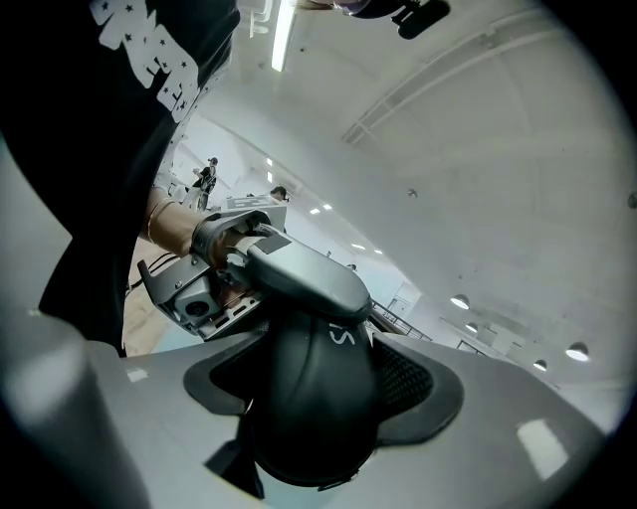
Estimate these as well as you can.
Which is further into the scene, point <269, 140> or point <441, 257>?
point <441, 257>

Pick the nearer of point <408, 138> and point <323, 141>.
point <408, 138>

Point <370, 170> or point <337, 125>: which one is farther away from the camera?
point <370, 170>

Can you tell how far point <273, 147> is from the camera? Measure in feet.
about 8.6 ft

